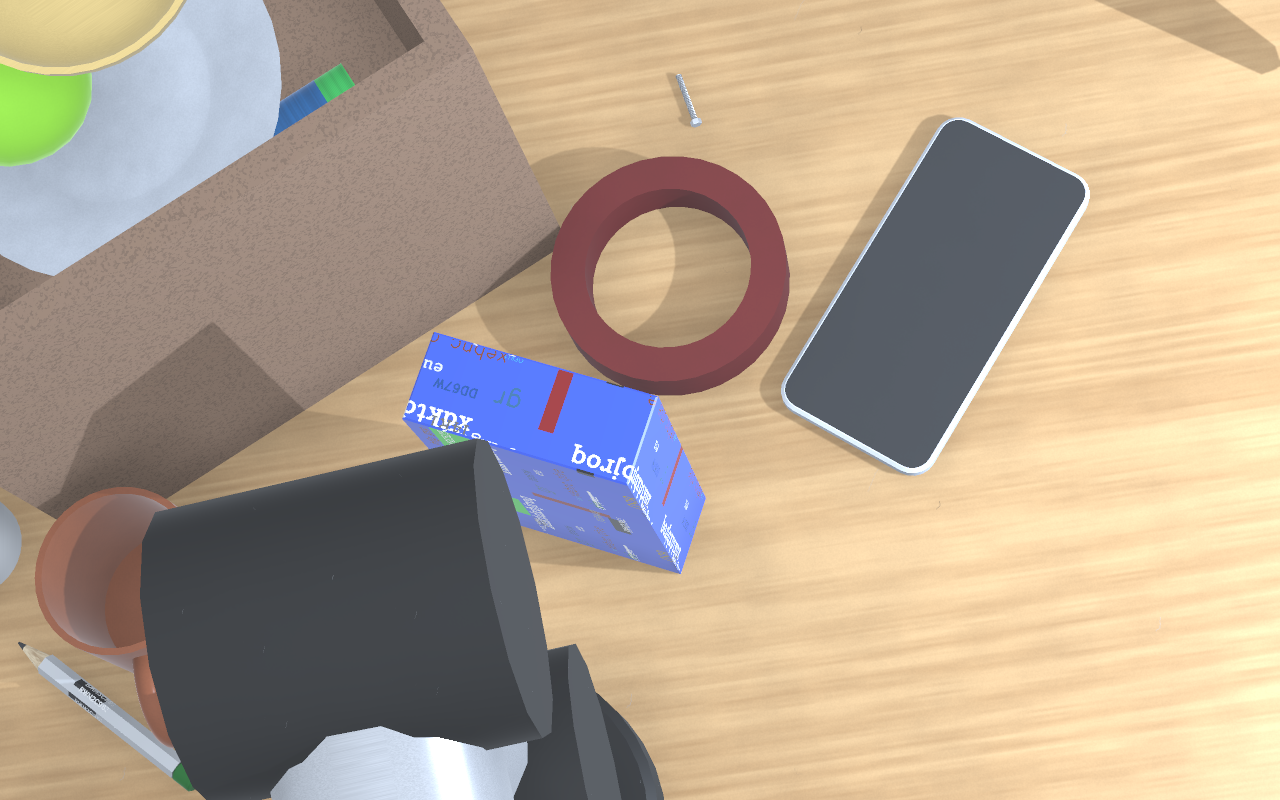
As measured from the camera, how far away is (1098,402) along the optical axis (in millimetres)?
1024

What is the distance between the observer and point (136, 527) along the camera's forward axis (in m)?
1.041

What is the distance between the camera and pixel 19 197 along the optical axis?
103.1cm

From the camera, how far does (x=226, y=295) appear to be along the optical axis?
92.8cm

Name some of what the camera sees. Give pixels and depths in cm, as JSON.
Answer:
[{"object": "phone", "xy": [935, 295], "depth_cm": 103.8}, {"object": "pencil", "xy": [108, 714], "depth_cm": 103.6}]

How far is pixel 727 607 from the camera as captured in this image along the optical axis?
1.021 meters

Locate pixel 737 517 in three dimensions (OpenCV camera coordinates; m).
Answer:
(0.044, 0.053, 1.032)

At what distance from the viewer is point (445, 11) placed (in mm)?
874

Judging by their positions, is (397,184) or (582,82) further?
(582,82)

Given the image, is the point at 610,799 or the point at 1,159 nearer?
the point at 610,799

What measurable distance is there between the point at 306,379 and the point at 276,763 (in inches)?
12.45

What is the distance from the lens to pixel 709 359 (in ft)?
3.373

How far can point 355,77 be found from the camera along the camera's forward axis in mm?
1112

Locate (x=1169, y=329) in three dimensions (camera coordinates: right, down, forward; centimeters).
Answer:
(23.7, -3.2, 102.8)

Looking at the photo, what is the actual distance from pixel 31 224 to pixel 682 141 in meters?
0.301

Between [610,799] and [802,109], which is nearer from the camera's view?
[610,799]

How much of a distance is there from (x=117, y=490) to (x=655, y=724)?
255 millimetres

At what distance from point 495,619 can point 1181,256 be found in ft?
1.441
